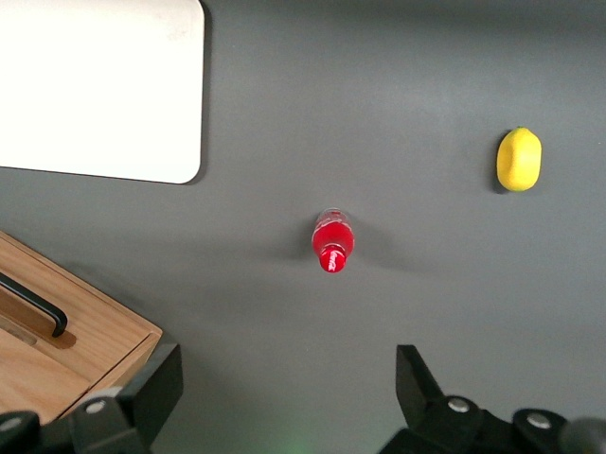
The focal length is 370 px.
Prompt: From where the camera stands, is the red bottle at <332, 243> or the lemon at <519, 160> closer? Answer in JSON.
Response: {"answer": "red bottle"}

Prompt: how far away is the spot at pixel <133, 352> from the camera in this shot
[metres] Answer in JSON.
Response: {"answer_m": 0.549}

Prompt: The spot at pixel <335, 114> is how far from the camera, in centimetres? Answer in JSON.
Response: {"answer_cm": 53.0}

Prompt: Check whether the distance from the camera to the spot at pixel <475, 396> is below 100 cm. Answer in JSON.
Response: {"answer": true}

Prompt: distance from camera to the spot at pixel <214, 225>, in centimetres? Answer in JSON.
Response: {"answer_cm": 57.7}

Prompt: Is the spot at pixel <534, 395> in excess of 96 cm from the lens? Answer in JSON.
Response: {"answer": false}

